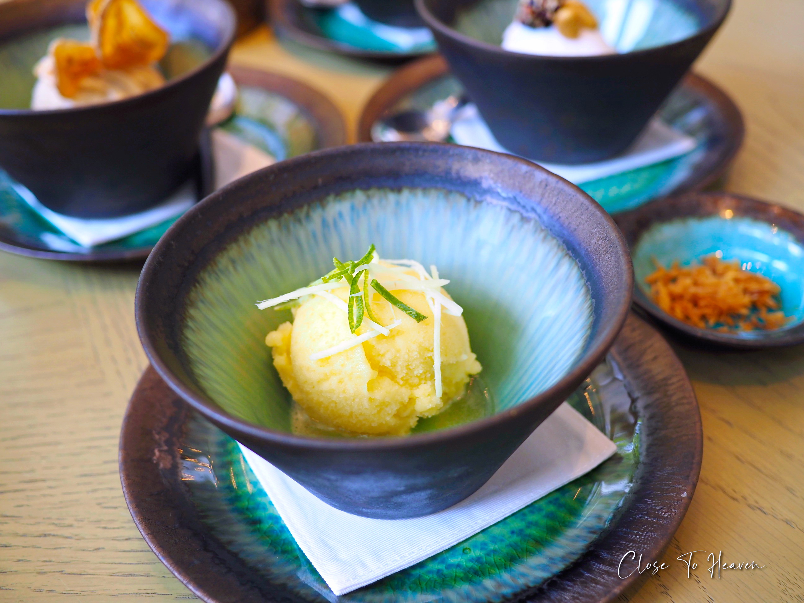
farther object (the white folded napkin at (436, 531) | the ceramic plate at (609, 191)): The ceramic plate
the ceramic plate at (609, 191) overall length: 0.17 meters
